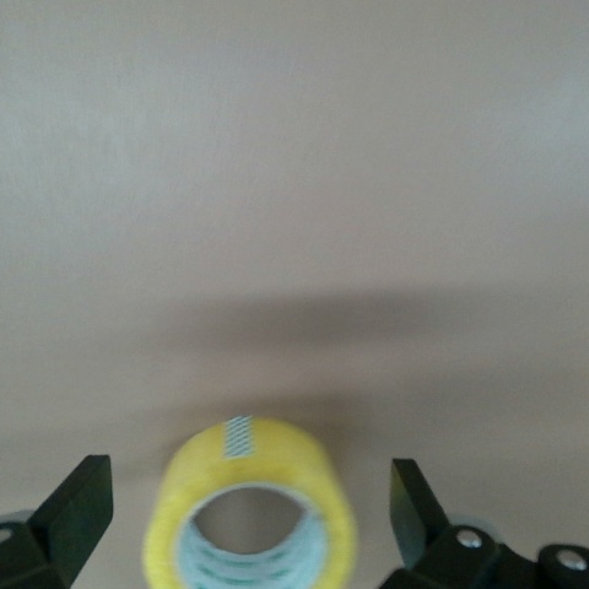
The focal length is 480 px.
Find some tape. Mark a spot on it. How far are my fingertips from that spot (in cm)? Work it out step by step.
Where the fingertips would meet: pixel (256, 469), depth: about 16.4 cm
Tape: pixel (244, 453), depth: about 23.7 cm
Ahead = object depth - fingertip depth = 23.7 - 16.4 = 7.3 cm
Right of the fingertips: about -1.1 cm
Down from the fingertips: about 1.9 cm
Distance = sqrt(ahead^2 + right^2 + down^2) = sqrt(7.3^2 + (-1.1)^2 + 1.9^2) = 7.6 cm
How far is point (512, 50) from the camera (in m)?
0.274
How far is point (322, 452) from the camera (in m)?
0.294
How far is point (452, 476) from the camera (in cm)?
30.5
